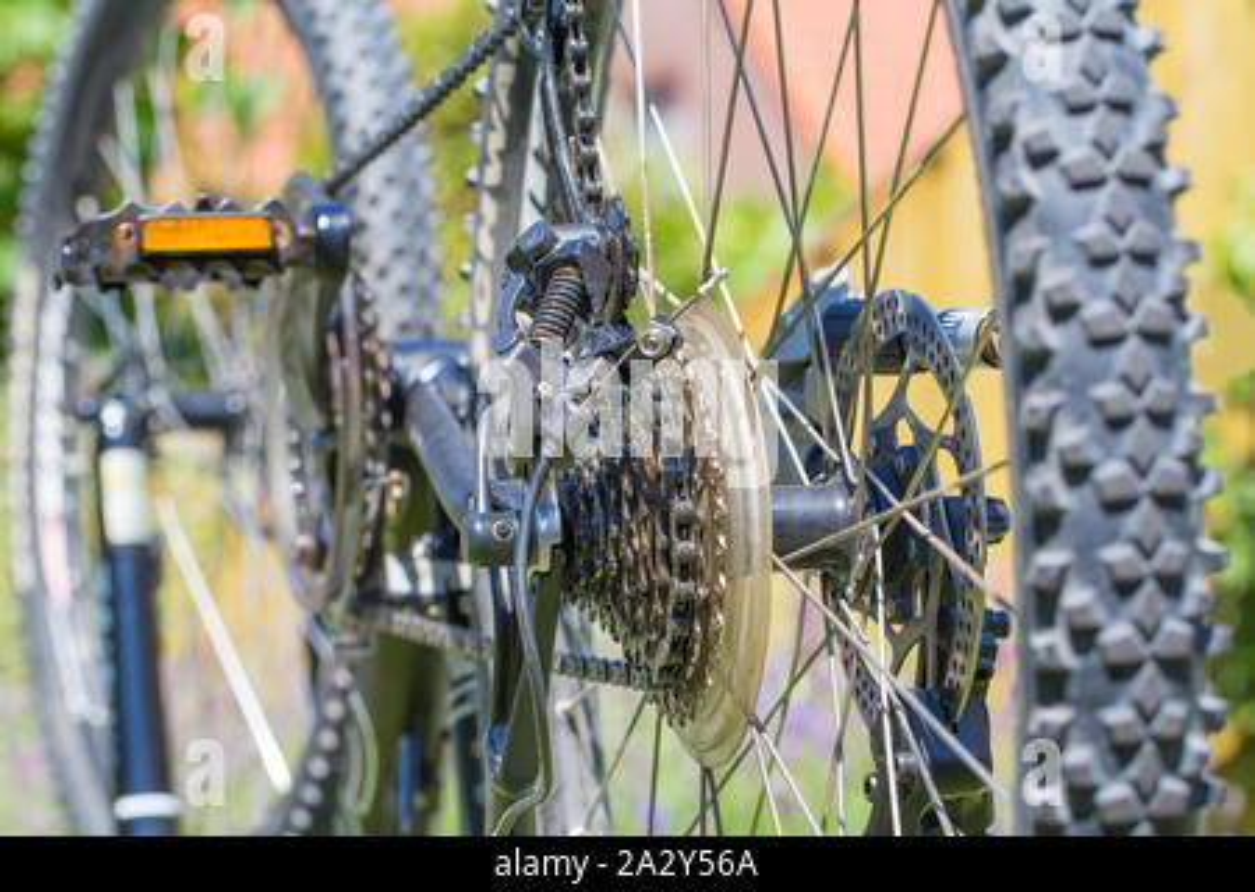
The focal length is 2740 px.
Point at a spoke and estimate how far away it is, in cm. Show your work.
Pixel: (693, 216)
Endpoints: (612, 1), (751, 363)
Size in the image = sqrt((751 - 612)^2 + (363 - 1)^2) = 388 px
Real size ≈ 14.5 cm
Depth = focal length * real size / size in the image = 2740 * 14.5 / 388 = 102.4 cm
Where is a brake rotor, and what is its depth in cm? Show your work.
Pixel: (902, 466)
Endpoints: (891, 294), (957, 712)
Size in the image = sqrt((957 - 891)^2 + (712 - 294)^2) = 423 px
Real size ≈ 14.9 cm
Depth = focal length * real size / size in the image = 2740 * 14.9 / 423 = 96.5 cm
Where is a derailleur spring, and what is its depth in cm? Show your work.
Pixel: (559, 305)
Endpoints: (539, 344), (575, 263)
Size in the image = sqrt((575 - 539)^2 + (344 - 263)^2) = 89 px
Real size ≈ 3.2 cm
Depth = focal length * real size / size in the image = 2740 * 3.2 / 89 = 98.5 cm
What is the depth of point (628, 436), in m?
0.983
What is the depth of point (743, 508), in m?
0.923
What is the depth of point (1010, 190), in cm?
79.8
